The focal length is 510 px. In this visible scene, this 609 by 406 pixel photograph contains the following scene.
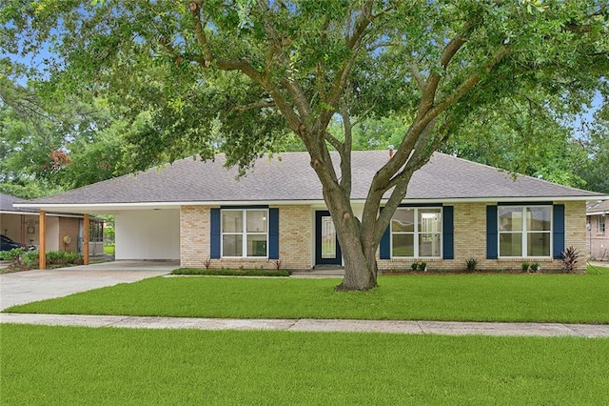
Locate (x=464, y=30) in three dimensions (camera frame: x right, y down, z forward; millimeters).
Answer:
(2551, -2732, 8062)

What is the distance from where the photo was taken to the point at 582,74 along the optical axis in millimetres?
9578

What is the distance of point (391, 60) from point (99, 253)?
903 inches

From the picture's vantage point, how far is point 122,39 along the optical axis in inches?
334

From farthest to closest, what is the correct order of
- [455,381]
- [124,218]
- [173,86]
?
[124,218]
[173,86]
[455,381]

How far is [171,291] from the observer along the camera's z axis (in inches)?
482

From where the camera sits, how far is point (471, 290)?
476 inches

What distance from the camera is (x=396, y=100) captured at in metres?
12.5

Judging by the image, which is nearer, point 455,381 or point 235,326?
point 455,381

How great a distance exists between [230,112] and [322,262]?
8.64 metres

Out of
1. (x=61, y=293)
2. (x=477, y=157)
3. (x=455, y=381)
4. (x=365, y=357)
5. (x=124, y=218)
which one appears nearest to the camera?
(x=455, y=381)

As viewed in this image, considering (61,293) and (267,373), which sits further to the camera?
(61,293)

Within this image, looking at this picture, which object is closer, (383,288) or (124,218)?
(383,288)

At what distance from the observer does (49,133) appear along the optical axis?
23.2 meters

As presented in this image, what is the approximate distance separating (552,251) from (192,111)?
1253cm

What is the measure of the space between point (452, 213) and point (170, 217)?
12355 millimetres

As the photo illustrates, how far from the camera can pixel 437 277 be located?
15.1 meters

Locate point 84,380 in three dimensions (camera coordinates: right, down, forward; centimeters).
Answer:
(-226, 182, 521)

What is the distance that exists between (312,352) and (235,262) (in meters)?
11.6

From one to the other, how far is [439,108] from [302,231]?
858cm

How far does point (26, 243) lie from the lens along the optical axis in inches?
1006

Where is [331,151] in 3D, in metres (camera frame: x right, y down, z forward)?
(1.24, -2.37, 23.14)

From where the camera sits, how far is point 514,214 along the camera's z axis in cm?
1708
